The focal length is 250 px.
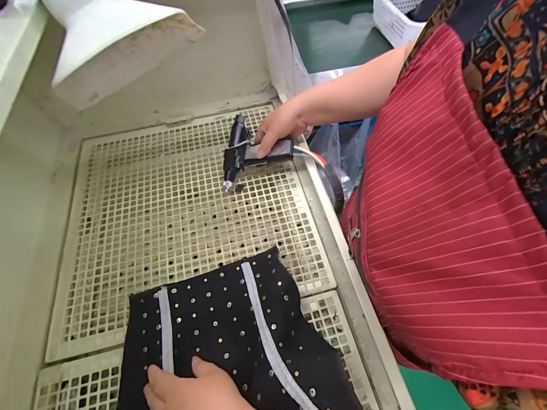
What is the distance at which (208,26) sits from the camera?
1.439 feet

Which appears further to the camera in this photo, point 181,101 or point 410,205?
point 181,101

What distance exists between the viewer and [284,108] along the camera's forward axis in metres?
0.431

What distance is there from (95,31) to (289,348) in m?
0.439

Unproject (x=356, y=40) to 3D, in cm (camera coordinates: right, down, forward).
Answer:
(30.0, -59.7, 90.0)

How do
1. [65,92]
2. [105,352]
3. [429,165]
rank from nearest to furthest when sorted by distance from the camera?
[429,165] < [65,92] < [105,352]

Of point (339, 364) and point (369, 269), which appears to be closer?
point (369, 269)

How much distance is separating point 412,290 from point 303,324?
0.704ft

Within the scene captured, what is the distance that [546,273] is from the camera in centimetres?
12.7

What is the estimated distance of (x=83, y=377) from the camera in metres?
0.347

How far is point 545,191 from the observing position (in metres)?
0.136

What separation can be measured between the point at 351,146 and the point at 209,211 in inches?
23.48

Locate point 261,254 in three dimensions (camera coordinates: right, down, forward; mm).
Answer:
(-20, 84, 421)

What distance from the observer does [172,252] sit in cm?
42.9

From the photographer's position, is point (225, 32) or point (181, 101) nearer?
point (225, 32)

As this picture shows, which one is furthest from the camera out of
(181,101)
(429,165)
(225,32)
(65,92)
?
(181,101)

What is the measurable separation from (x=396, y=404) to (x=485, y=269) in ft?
0.909

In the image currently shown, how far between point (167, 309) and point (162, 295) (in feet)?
0.075

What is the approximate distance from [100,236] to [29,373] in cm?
21.4

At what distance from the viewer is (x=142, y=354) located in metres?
0.355

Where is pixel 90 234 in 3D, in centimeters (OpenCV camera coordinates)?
(-33.3, 5.3, 45.3)

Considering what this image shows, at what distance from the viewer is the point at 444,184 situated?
0.188 meters

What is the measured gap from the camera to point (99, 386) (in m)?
0.341
